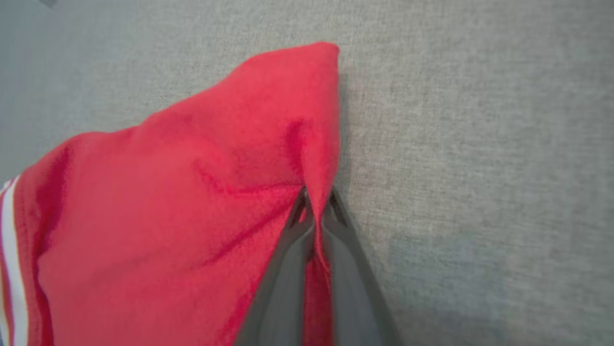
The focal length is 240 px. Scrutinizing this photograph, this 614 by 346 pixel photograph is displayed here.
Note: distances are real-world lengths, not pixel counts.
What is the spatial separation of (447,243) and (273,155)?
7.6cm

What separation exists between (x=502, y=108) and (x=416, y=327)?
9.0cm

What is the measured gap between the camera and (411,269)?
8.8 centimetres

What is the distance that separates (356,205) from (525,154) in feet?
0.215

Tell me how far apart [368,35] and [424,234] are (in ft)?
0.322

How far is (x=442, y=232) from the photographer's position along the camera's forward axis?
0.288 ft

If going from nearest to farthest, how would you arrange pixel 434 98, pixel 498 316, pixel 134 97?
pixel 498 316 → pixel 434 98 → pixel 134 97

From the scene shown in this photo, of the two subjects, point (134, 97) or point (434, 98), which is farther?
point (134, 97)

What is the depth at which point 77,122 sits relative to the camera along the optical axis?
18.3cm

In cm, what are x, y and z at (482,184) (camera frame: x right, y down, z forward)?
(6.7, 0.4, 8.7)

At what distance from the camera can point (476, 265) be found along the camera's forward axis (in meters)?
0.082

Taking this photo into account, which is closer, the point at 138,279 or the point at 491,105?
the point at 491,105

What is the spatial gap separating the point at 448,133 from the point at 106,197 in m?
0.185

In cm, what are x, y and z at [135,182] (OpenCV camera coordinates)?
(-9.7, 0.6, 13.4)

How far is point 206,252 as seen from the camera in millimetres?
111

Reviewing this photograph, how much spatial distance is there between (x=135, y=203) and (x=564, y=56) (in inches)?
8.37

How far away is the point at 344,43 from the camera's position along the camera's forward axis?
0.121 metres

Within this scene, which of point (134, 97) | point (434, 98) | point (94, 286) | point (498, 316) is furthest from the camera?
point (134, 97)

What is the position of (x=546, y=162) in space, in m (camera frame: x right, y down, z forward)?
(0.088, -0.004, 0.082)

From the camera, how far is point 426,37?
10.9 cm

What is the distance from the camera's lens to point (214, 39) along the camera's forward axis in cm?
15.5

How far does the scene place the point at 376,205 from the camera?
0.097m

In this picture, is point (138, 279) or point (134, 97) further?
point (134, 97)
